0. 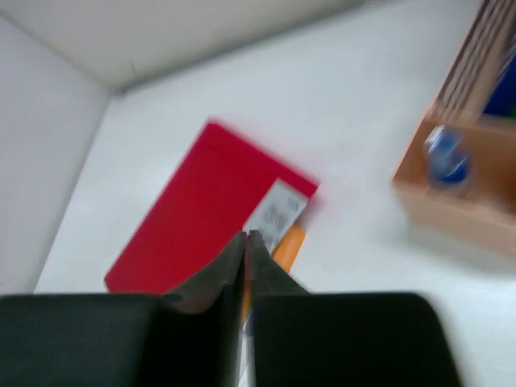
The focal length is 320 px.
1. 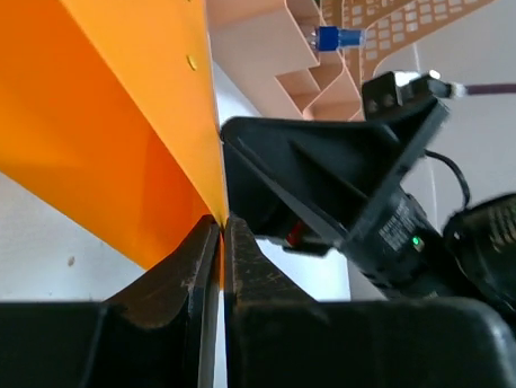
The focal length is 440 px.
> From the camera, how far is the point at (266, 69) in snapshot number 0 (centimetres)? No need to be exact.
51
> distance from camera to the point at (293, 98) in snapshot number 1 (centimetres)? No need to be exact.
49
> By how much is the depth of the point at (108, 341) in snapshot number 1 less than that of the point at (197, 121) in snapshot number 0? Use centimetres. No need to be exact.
51
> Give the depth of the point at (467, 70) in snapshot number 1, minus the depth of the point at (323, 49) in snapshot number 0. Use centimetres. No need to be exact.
28
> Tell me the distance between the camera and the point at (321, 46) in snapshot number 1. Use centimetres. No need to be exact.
40
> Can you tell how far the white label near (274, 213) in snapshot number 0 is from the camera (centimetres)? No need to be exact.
36
